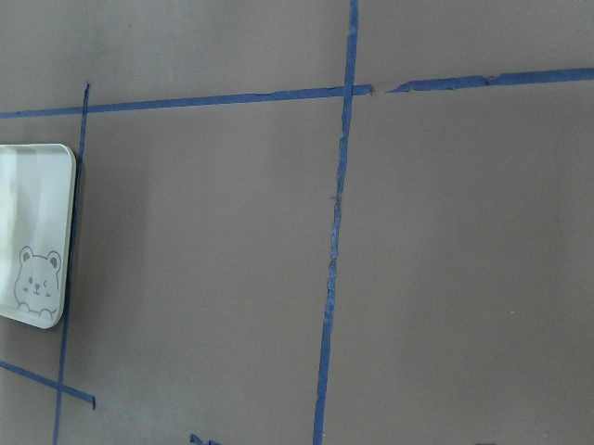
The depth of point (152, 97) is 554 mm.
Given point (139, 37) and point (450, 310), the farther one from the lens is point (139, 37).
The photo places point (383, 73) at a depth of 416 mm.
From where the picture was taken, point (259, 16) is about 485 mm away.
From the viewpoint of this photo, point (343, 167) is 431 mm away.
The z-distance from the camera to point (210, 108) is 511 mm.
